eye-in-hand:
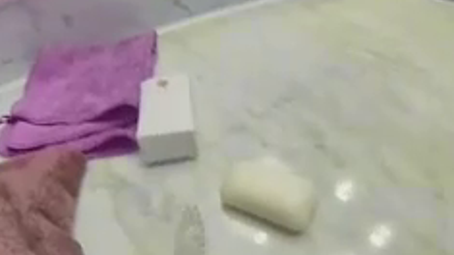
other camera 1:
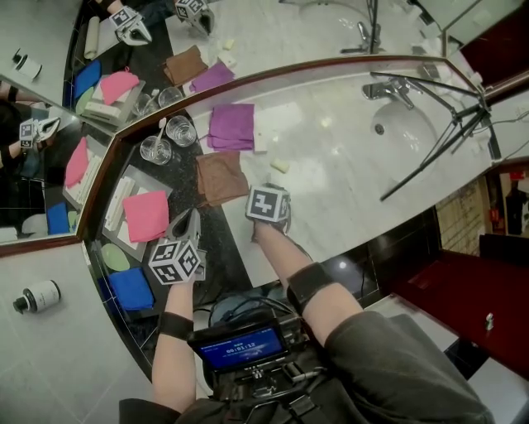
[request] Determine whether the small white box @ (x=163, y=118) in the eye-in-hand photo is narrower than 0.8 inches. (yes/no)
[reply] no
